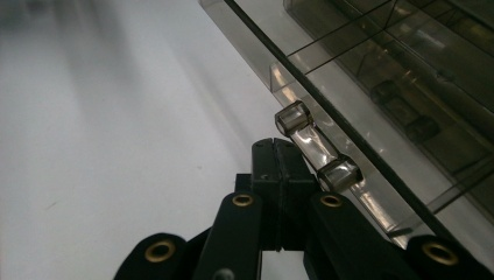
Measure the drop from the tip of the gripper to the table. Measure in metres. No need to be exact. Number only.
0.03
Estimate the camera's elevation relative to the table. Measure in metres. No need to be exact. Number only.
0.13
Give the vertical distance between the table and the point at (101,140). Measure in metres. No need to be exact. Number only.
0.00
